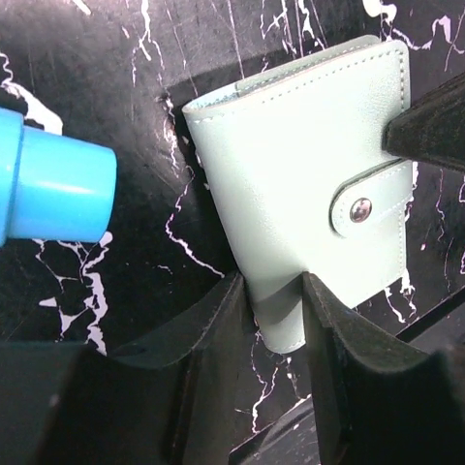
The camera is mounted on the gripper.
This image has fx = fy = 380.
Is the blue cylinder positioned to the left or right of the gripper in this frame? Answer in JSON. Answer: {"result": "left"}
